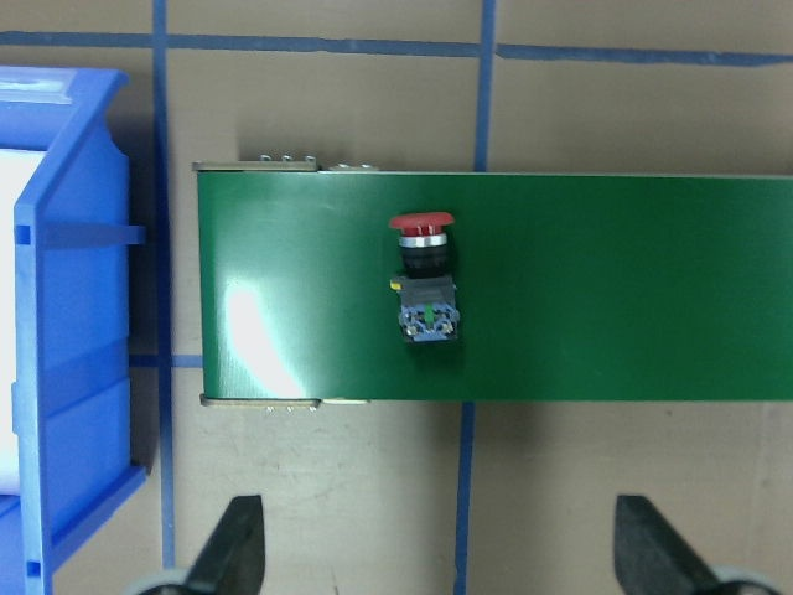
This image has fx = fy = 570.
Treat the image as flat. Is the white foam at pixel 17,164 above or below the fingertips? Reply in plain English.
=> In the image, the white foam at pixel 17,164 is above the fingertips.
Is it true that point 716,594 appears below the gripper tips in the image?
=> Yes.
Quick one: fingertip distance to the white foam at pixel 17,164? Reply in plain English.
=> From the end effector fingertips to the white foam at pixel 17,164 it is 39.9 centimetres.
